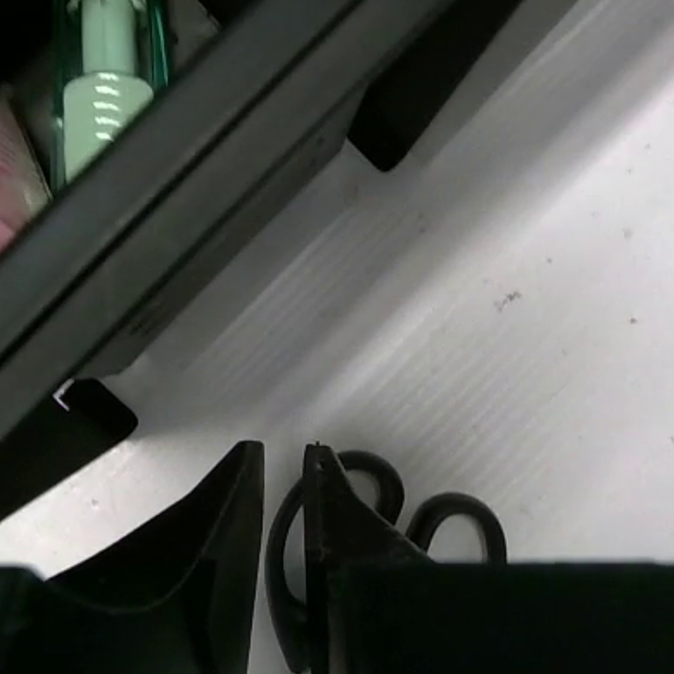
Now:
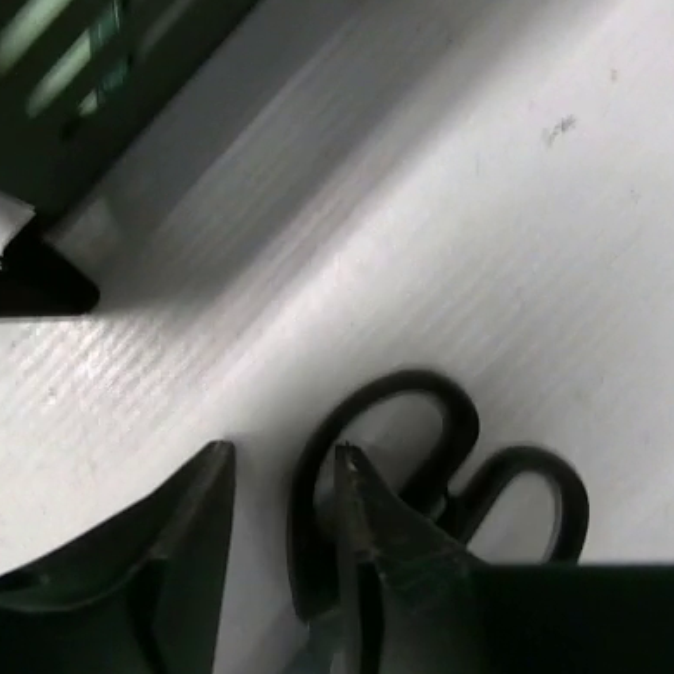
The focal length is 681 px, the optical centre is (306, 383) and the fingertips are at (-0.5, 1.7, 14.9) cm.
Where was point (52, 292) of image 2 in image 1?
[100, 422]
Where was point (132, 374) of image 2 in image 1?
[162, 485]
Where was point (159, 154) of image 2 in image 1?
[192, 312]
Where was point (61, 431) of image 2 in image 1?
[99, 530]
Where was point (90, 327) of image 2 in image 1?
[129, 448]
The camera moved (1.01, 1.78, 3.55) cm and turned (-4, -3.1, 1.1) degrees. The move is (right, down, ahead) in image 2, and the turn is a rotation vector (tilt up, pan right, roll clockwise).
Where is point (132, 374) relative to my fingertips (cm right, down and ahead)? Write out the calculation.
In image 1: (162, 485)
Lens distortion: small
With the camera's turn undone = (162, 485) rotated by (4, 3.1, -1.1) degrees = (203, 438)
Parallax in x = 203 - 132 = 71 px
Pixels from centre = 203 - 306 = -103 px
Depth = (focal length * move right - pixels from centre * move ahead) / parallax = (681 * 1.01 - (-103) * 3.55) / 71 = (687.81 - (-365.65)) / 71 = 1053.46 / 71 = 14.8 cm
Right of the camera = (x - centre x) * depth / focal length = (132 - 306) * 14.8 / 681 = -3.8 cm
Down from the camera = (y - centre y) * depth / focal length = (374 - 383) * 14.8 / 681 = -0.2 cm
Offset = (right, down, depth) - fingertips = (-3.8, -0.2, 14.8) - (-0.5, 1.7, 14.9) = (-3.3, -1.9, -0.1) cm
Between the fingers? maybe
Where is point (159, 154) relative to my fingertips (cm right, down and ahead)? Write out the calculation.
In image 1: (192, 312)
Lens distortion: small
With the camera's turn undone = (192, 312) rotated by (4, 3.1, -1.1) degrees = (227, 266)
Parallax in y = 266 - 154 = 112 px
Pixels from centre = 266 - 383 = -117 px
Depth = (focal length * move down - pixels from centre * move ahead) / parallax = (681 * 1.78 - (-117) * 3.55) / 112 = (1212.18 - (-415.35)) / 112 = 1627.53 / 112 = 14.5 cm
Right of the camera = (x - centre x) * depth / focal length = (159 - 306) * 14.5 / 681 = -3.1 cm
Down from the camera = (y - centre y) * depth / focal length = (154 - 383) * 14.5 / 681 = -4.9 cm
Offset = (right, down, depth) - fingertips = (-3.1, -4.9, 14.5) - (-0.5, 1.7, 14.9) = (-2.6, -6.6, -0.4) cm
Between the fingers? no
